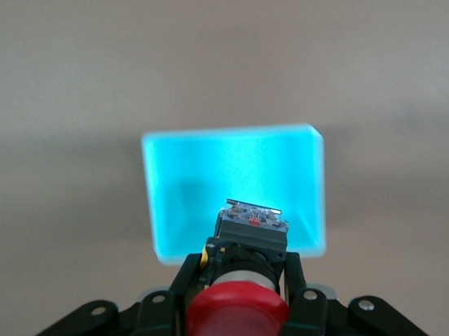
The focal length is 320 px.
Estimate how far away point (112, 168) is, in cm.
32.7
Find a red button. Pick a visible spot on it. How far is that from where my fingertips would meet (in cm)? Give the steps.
Where the fingertips would meet: at (243, 270), depth ≈ 16.4 cm
Red button: at (236, 311), depth ≈ 10.4 cm
Ahead = object depth - fingertip depth = 10.4 - 16.4 = -6.0 cm
Right of the fingertips ≈ 0.2 cm
Down from the fingertips ≈ -0.9 cm
Total distance = √(ahead² + right² + down²) = √((-6.0)² + 0.2² + (-0.9)²) = 6.1 cm
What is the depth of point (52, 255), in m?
0.337
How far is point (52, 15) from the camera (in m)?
0.305
